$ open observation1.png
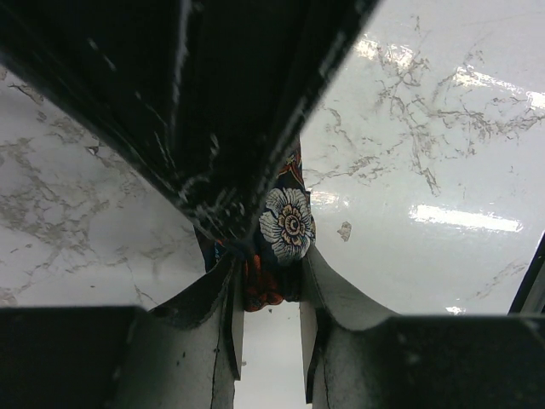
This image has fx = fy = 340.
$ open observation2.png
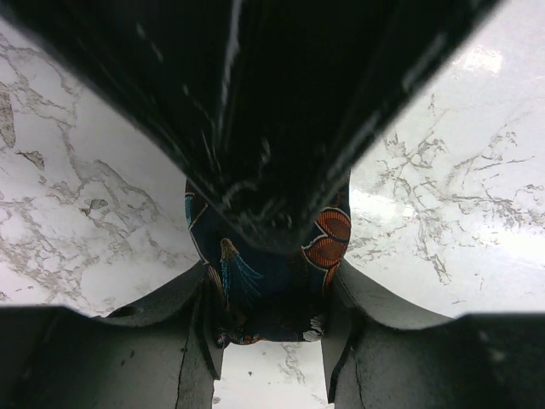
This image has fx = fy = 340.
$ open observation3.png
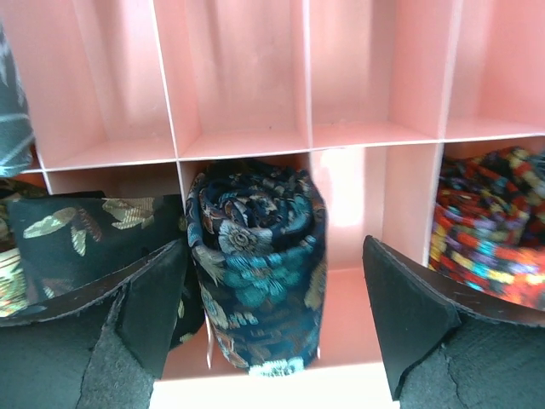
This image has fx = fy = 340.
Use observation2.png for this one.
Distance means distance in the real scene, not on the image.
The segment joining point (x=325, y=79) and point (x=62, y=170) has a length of thirteen centimetres.
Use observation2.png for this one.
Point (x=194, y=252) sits fifteen centimetres from the camera.
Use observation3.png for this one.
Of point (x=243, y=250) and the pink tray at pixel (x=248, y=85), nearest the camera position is point (x=243, y=250).
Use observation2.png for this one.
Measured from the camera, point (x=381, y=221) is fifteen centimetres away.
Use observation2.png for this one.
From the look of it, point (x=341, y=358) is eight centimetres from the camera.
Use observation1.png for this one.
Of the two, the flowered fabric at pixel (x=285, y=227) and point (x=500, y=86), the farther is point (x=500, y=86).
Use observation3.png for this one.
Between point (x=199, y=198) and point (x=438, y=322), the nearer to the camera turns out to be point (x=438, y=322).
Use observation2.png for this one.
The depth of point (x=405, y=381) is five centimetres.
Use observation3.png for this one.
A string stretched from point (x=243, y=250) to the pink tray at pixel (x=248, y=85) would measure eleven centimetres.
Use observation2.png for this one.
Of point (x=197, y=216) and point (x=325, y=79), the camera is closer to point (x=325, y=79).
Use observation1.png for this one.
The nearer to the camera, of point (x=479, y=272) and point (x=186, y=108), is point (x=186, y=108).
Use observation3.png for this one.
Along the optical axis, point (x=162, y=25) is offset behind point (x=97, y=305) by six centimetres.
